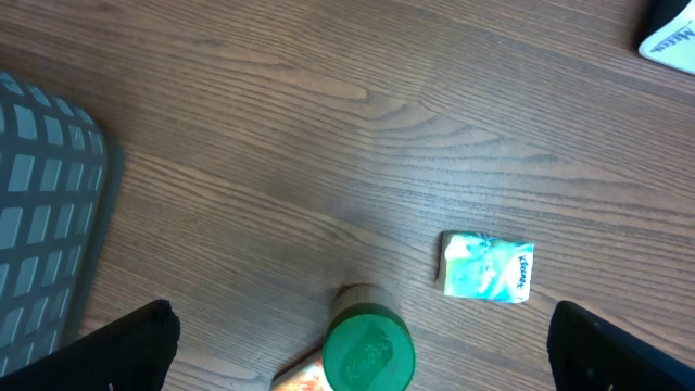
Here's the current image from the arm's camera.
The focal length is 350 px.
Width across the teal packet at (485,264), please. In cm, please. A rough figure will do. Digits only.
5
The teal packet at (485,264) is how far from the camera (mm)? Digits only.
295
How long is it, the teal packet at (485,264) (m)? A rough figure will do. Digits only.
0.07
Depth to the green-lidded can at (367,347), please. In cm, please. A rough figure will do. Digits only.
24
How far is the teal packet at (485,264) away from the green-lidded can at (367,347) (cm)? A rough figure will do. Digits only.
12
